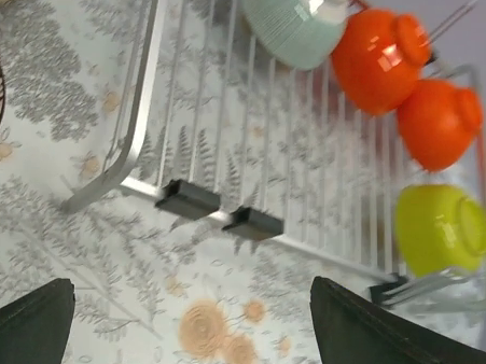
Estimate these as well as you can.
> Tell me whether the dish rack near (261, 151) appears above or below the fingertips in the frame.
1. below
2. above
2
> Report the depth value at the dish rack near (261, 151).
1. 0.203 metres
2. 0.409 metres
2
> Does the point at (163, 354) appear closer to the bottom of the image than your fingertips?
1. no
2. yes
2
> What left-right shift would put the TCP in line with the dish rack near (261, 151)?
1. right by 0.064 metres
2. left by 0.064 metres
1
